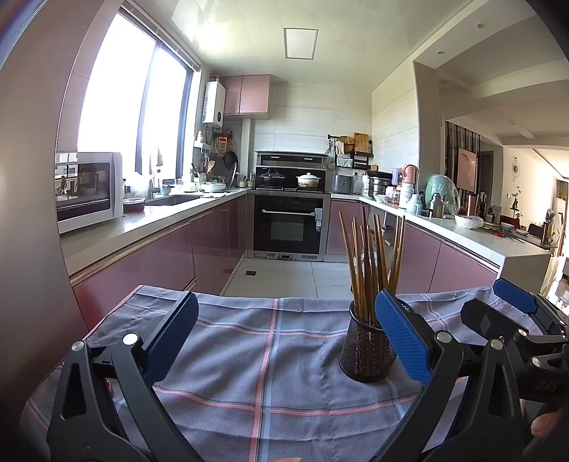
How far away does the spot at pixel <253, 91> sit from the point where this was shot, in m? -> 2.29 m
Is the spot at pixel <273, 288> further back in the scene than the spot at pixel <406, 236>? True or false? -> true
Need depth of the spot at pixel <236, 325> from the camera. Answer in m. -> 0.33 m
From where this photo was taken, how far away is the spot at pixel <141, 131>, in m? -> 1.29 m
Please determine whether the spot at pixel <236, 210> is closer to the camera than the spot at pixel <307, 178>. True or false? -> true
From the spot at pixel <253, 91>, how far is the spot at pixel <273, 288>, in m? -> 2.27 m
